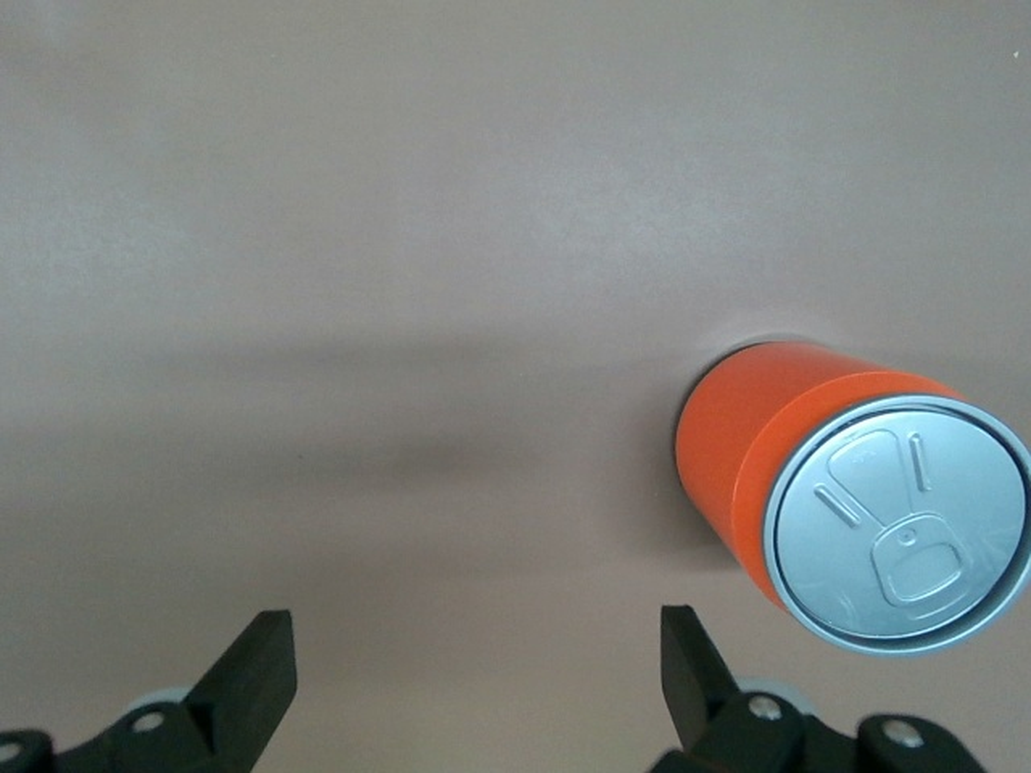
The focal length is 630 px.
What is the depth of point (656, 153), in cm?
52.3
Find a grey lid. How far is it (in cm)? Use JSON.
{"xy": [896, 538], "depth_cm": 36.7}
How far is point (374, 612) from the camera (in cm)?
61.1
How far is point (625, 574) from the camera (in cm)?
59.6
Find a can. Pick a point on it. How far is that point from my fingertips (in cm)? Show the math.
Where the fingertips would meet: at (478, 615), depth: about 16.4 cm
Can: at (861, 490), depth: about 36.4 cm
Ahead = object depth - fingertip depth = 36.4 - 16.4 = 20.0 cm
Right of the fingertips: about 21.2 cm
Down from the fingertips: about 0.0 cm
Distance = sqrt(ahead^2 + right^2 + down^2) = sqrt(20.0^2 + 21.2^2 + 0.0^2) = 29.1 cm
